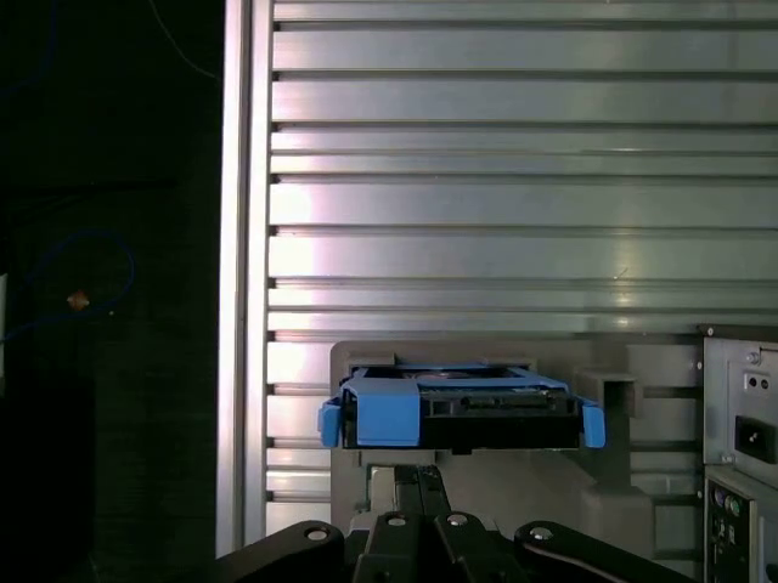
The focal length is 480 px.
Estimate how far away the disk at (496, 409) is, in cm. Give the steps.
Physical size ≈ 11.3 cm
Endpoints: (321, 409), (601, 409)
Apparent size = 601 - 321 = 280 px
Distance = focal length * physical size / apparent size = 480 * 11.3 / 280 = 19.4 cm
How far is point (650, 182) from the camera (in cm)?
35.9
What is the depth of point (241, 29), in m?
0.366
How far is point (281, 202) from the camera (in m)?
0.363
